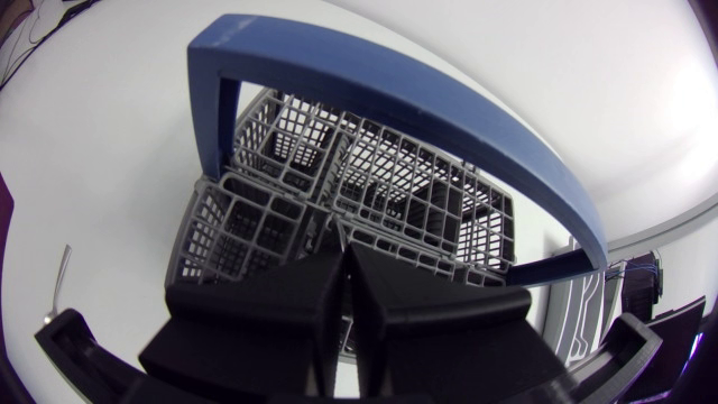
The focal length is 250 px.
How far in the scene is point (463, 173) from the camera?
0.580 ft

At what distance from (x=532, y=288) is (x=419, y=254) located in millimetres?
357

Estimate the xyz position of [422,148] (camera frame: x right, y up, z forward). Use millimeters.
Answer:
(52, 24, 172)

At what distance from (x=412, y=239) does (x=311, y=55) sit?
121mm

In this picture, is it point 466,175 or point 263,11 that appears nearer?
point 466,175

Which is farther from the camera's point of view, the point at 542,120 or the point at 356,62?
the point at 542,120

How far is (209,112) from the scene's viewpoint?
6.7 centimetres

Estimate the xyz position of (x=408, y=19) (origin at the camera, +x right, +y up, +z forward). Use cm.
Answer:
(11.7, 31.5, 40.8)

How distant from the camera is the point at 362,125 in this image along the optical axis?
0.16 m

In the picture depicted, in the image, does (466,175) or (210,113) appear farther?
(466,175)

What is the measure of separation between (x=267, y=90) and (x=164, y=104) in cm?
19.5

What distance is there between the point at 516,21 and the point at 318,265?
0.52m

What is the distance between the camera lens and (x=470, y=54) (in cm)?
43.0

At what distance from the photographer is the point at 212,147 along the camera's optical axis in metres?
0.09

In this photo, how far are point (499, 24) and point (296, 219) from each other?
0.49 m

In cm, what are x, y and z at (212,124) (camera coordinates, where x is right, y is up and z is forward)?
(-4.4, 1.9, 7.2)

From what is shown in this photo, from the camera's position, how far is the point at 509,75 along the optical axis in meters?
0.43

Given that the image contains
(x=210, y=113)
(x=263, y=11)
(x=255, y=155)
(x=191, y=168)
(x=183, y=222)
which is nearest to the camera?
(x=210, y=113)

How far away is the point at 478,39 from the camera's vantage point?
0.39 metres

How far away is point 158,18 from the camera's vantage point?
0.27 metres

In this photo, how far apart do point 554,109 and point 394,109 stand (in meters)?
0.65

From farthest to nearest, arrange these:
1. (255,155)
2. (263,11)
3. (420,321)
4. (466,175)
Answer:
(263,11) → (466,175) → (255,155) → (420,321)

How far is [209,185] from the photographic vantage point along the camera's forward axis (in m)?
0.11
